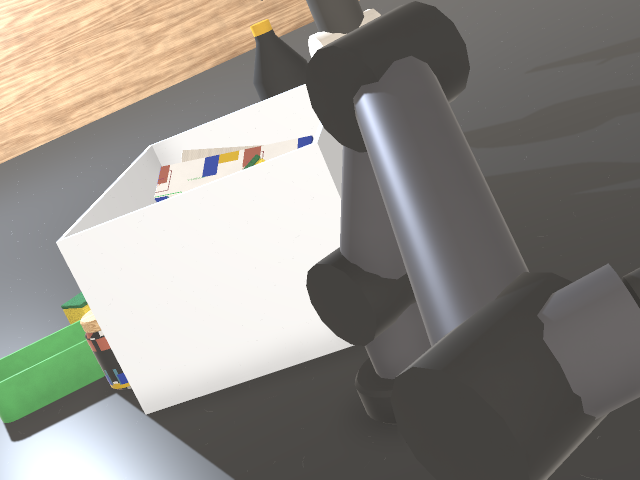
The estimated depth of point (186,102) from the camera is 142.3 in.
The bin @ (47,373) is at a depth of 49.5 in.
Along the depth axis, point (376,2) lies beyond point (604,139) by 111.6 in.
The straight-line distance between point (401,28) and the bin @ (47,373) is 29.8 in.
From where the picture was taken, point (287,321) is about 41.5 in away.
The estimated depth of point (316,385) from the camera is 39.5 in.
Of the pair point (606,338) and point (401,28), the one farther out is point (401,28).
